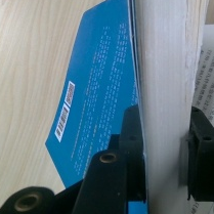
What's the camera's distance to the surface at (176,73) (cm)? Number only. 6.9
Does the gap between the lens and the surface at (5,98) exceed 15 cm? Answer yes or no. Yes
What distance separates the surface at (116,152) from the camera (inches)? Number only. 3.0
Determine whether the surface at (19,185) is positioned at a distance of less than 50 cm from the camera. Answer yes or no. Yes
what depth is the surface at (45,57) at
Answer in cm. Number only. 33.7
